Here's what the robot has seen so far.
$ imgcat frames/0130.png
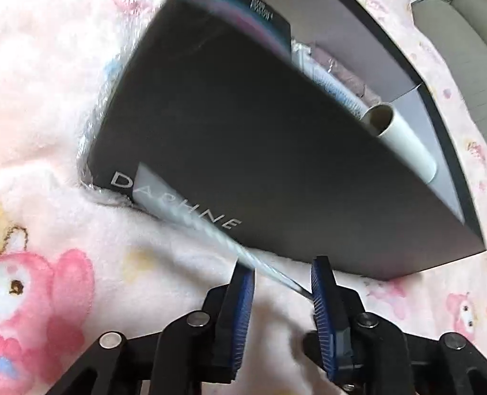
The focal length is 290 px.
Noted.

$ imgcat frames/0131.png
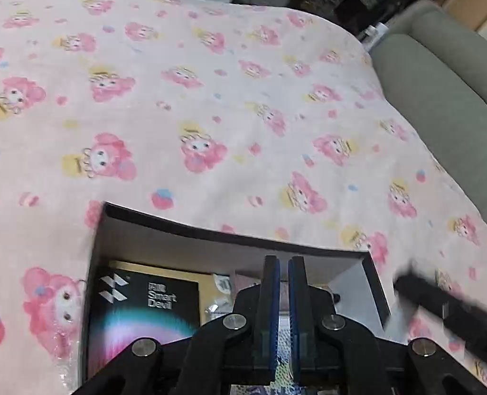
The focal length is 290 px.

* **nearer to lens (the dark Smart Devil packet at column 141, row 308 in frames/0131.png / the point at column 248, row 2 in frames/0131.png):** The dark Smart Devil packet at column 141, row 308 in frames/0131.png
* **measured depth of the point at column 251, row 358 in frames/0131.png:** 6.9 cm
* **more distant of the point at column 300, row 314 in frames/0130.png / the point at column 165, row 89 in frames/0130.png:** The point at column 300, row 314 in frames/0130.png
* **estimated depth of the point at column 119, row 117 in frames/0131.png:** 39.7 cm
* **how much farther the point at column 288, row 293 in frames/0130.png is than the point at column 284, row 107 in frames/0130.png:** 5.8 cm
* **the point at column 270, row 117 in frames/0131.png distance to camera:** 58.2 cm
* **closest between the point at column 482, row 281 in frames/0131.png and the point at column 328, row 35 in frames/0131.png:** The point at column 482, row 281 in frames/0131.png
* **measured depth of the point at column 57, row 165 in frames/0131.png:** 30.7 cm
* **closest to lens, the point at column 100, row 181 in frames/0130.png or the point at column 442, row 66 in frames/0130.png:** The point at column 100, row 181 in frames/0130.png
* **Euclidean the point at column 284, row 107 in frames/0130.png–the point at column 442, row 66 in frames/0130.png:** 62.1 cm
